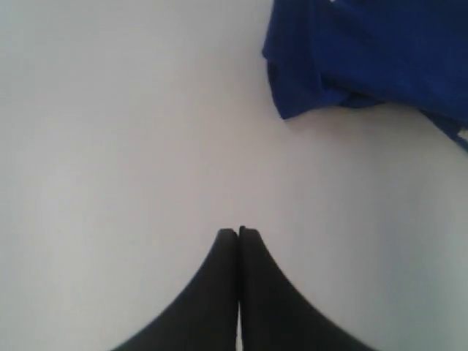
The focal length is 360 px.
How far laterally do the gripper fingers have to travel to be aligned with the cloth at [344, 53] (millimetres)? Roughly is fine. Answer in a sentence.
The sideways correction needed to align the end effector with the cloth at [344, 53] is 88 mm right.
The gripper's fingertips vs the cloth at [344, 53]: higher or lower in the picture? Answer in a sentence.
In the picture, the gripper's fingertips appear lower than the cloth at [344, 53].
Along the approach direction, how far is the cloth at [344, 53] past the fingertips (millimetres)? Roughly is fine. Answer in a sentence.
For the fingertips to be even with the cloth at [344, 53], the arm must advance 204 mm.
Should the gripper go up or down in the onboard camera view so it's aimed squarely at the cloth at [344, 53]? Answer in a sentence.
Aiming the end effector at the cloth at [344, 53] requires, in the camera image, a move up.
